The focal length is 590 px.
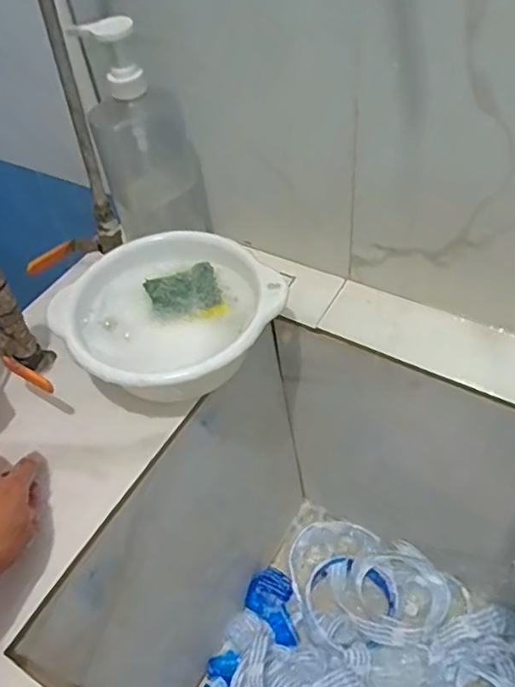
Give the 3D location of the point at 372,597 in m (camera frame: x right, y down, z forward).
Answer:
(0.164, 0.361, 0.838)

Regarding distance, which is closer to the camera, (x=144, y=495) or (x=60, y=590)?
(x=60, y=590)

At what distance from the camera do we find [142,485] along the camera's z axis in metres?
0.554

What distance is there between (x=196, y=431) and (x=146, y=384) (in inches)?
4.06

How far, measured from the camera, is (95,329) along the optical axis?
0.606 m

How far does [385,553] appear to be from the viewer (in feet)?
2.844

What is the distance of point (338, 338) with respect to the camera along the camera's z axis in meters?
0.642

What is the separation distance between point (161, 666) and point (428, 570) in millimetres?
391

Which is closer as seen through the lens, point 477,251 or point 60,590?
point 60,590

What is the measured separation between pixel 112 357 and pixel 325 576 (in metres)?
0.489

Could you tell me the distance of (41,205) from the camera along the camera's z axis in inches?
64.29

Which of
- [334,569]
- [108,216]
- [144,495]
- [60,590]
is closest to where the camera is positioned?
[60,590]

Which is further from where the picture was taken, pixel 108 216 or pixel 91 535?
pixel 108 216

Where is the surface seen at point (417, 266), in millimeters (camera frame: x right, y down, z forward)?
(169, -82, 621)

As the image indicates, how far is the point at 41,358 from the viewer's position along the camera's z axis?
63.9 cm

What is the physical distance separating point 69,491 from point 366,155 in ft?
1.390

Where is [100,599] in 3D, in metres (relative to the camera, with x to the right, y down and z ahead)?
(-0.145, 0.237, 0.545)

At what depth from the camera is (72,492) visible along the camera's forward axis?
550mm

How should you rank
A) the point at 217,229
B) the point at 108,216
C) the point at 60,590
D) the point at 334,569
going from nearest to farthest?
1. the point at 60,590
2. the point at 108,216
3. the point at 217,229
4. the point at 334,569

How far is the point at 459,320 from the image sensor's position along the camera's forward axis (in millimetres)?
624

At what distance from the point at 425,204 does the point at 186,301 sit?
0.254 m

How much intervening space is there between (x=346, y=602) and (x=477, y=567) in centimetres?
19.1

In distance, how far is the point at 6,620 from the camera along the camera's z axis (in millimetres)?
472
